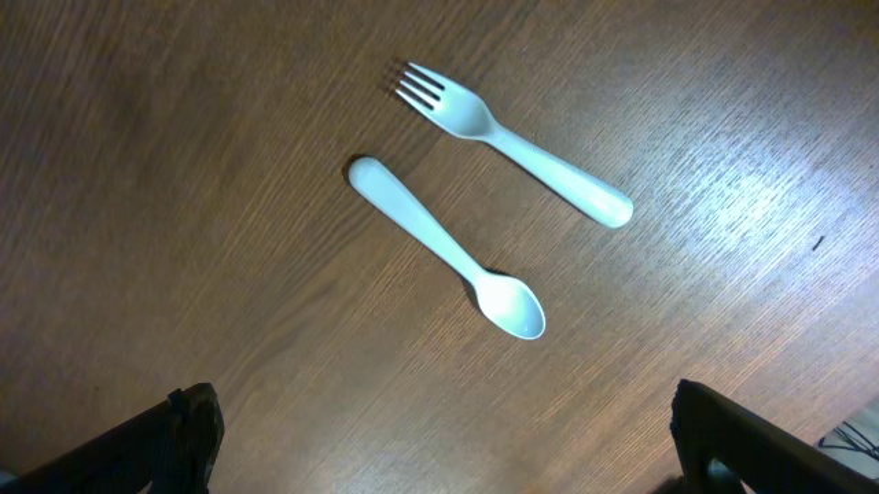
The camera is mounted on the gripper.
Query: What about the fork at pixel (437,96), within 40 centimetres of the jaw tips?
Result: yes
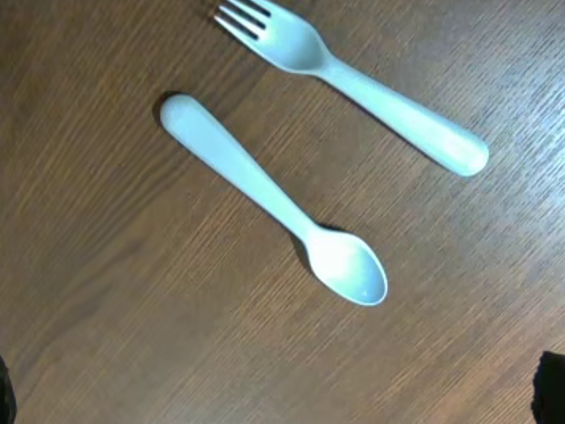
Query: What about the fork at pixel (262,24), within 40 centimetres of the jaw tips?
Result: yes
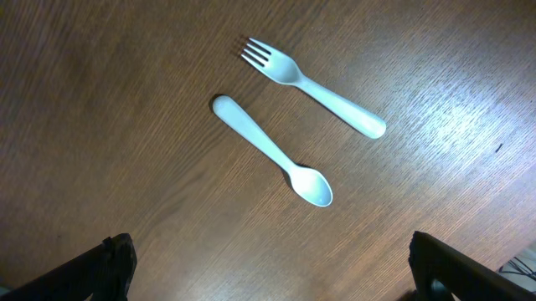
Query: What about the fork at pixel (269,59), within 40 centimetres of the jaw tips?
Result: yes
